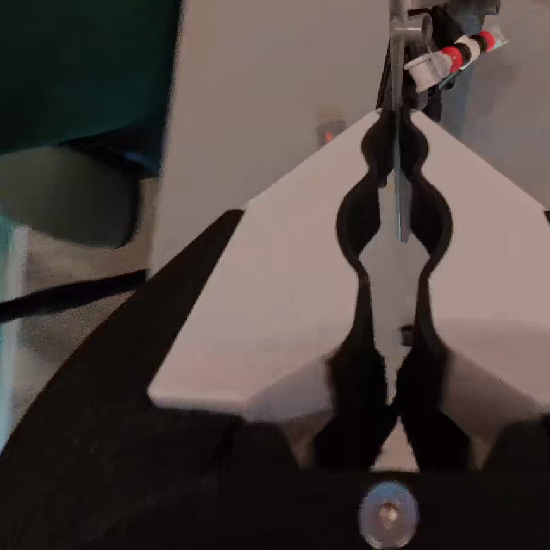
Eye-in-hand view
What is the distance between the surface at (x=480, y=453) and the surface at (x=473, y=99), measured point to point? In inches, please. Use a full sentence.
The segment joining the surface at (x=480, y=453) and the surface at (x=473, y=99) has a length of 6.0 inches.
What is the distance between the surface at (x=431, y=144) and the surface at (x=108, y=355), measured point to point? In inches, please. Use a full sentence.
The segment joining the surface at (x=431, y=144) and the surface at (x=108, y=355) has a length of 2.8 inches.
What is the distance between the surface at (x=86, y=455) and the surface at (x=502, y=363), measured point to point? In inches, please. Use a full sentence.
The segment joining the surface at (x=86, y=455) and the surface at (x=502, y=363) has a length of 2.0 inches.
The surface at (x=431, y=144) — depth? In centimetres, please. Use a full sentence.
The camera is separated from the surface at (x=431, y=144) by 10.6 centimetres.
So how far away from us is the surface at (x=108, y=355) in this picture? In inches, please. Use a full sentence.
The surface at (x=108, y=355) has a depth from the camera of 3.1 inches.
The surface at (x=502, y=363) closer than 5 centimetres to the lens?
no
